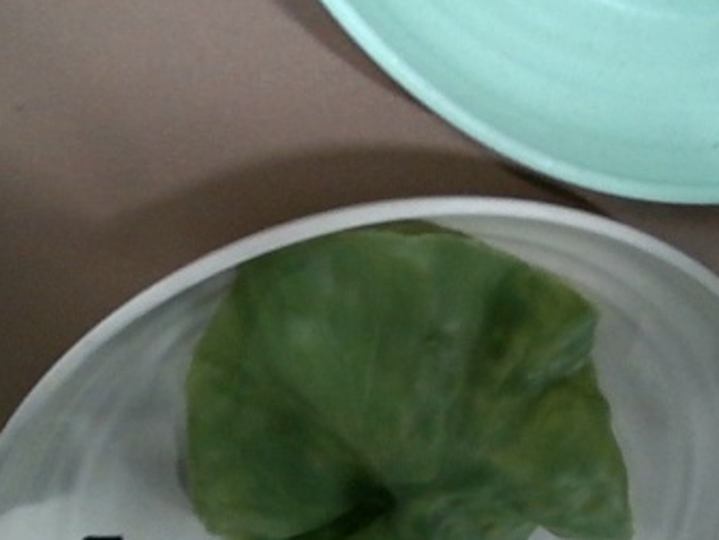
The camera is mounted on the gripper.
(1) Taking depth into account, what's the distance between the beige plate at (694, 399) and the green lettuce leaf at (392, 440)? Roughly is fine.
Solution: About 8 centimeters.
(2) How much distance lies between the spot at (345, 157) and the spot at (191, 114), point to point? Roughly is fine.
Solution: About 3 centimeters.
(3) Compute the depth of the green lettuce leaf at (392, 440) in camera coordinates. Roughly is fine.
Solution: About 17 centimeters.
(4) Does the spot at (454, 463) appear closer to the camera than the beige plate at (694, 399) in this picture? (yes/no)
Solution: Yes.
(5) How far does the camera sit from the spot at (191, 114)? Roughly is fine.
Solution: About 16 centimeters.
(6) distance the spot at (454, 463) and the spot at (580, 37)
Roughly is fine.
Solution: About 9 centimeters.
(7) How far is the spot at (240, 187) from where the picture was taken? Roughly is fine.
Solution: About 17 centimeters.
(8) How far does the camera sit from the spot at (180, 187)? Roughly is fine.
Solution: About 17 centimeters.
